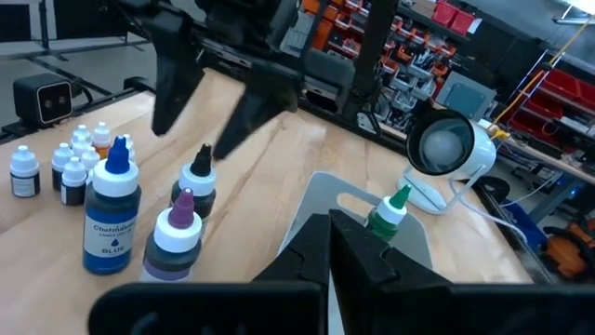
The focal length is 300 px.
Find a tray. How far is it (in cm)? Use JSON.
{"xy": [327, 186], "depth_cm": 34.1}
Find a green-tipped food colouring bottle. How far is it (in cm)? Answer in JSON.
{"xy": [385, 217], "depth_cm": 30.3}
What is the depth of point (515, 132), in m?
2.33
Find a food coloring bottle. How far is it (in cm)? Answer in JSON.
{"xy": [172, 247], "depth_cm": 18.4}
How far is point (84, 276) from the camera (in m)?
0.23
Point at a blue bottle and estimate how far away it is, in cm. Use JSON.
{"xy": [112, 194], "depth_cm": 20.2}
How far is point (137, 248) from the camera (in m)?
0.27
